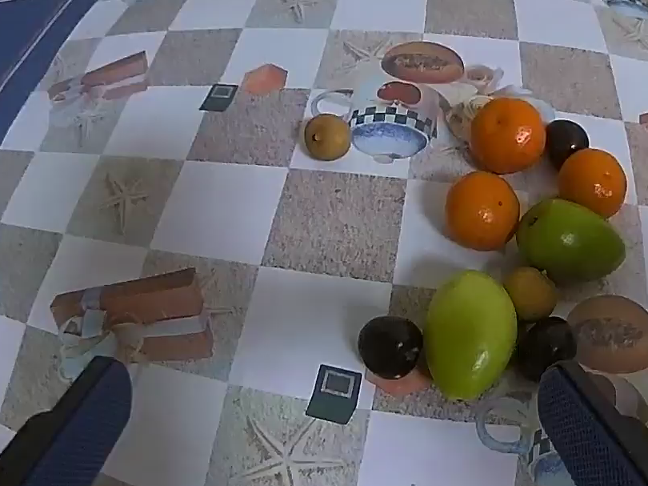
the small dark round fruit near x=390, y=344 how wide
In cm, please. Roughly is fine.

Roughly 3 cm.

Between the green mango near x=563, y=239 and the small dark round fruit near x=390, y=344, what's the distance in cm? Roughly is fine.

approx 9 cm

